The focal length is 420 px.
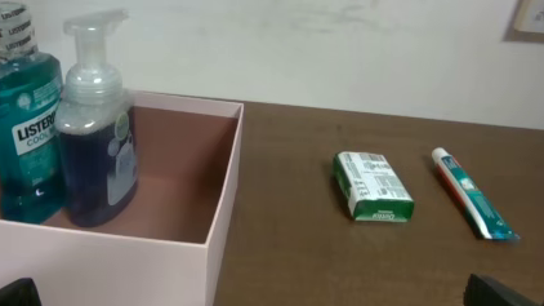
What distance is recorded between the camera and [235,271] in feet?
1.07

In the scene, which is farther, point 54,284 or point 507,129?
point 507,129

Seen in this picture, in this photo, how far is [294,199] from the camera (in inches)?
16.68

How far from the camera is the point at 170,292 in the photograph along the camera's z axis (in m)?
0.23

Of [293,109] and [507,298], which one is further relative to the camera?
[293,109]

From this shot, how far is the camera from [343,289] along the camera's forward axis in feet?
1.07

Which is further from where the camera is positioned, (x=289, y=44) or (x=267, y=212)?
(x=289, y=44)

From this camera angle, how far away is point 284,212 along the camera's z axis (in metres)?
0.40

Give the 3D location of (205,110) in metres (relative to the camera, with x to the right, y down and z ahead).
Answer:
(-0.061, -0.039, 0.380)

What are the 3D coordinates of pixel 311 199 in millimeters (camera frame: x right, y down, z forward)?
(39, 47, 428)

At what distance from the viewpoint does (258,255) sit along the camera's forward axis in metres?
0.35

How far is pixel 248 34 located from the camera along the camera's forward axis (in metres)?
0.58

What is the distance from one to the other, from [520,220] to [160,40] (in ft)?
1.60

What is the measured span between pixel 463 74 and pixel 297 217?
0.37 m

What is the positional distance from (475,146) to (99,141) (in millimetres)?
487

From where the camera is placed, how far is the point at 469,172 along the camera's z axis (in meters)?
0.52

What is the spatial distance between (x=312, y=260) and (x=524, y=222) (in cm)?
23.7

